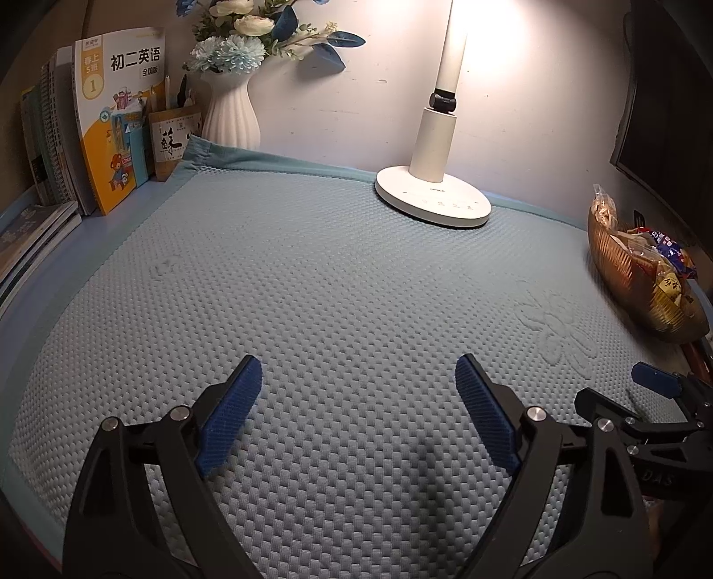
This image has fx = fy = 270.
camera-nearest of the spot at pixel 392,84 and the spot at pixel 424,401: the spot at pixel 424,401
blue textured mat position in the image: 312,290
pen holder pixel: 172,143
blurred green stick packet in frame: false
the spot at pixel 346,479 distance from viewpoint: 10 cm
